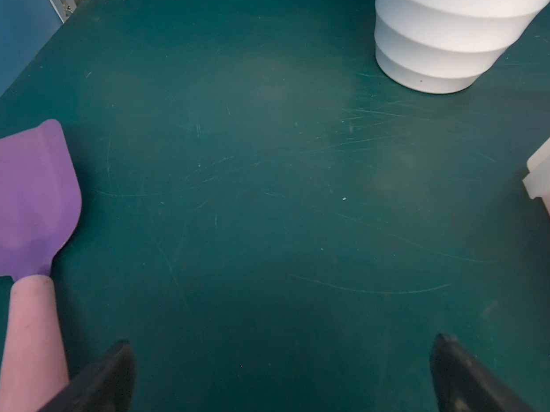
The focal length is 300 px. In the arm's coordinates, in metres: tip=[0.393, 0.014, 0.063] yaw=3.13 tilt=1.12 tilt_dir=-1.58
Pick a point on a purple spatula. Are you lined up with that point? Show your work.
Purple spatula: at (8, 199)
Going straight down, the gripper lands at: (277, 372)
Offset right in the image ≈ -0.158 m
Offset up in the image ≈ 0.081 m
Image right, in the arm's axes = (cos(yaw), sin(yaw)) = (cos(3.13), sin(3.13)) = (-1.000, 0.012)
Image up, in the arm's axes = (-sin(yaw), cos(yaw)) = (-0.012, -1.000)
Move = offset right · image right + offset up · image up = -0.158 · (-1.000, 0.012) + 0.081 · (-0.012, -1.000) = (0.157, -0.083) m
Goal = tip + move = (0.393, 0.014) + (0.157, -0.083) = (0.550, -0.069) m
Distance to move = √(0.157² + (-0.083)²) = 0.178 m
Lined up (within 0.02 m)? 0.178 ≥ 0.02, so no
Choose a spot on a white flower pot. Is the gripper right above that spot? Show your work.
White flower pot: at (458, 1)
Going straight down, the gripper lands at: (277, 372)
Offset right in the image ≈ 0.114 m
Offset up in the image ≈ 0.174 m
Image right, in the arm's axes = (cos(yaw), sin(yaw)) = (cos(3.13), sin(3.13)) = (-1.000, 0.012)
Image up, in the arm's axes = (-sin(yaw), cos(yaw)) = (-0.012, -1.000)
Move = offset right · image right + offset up · image up = 0.114 · (-1.000, 0.012) + 0.174 · (-0.012, -1.000) = (-0.116, -0.173) m
Goal = tip + move = (0.393, 0.014) + (-0.116, -0.173) = (0.277, -0.159) m
Distance to move = √((-0.116)² + (-0.173)²) = 0.208 m
Lined up (within 0.02 m)? 0.208 ≥ 0.02, so no
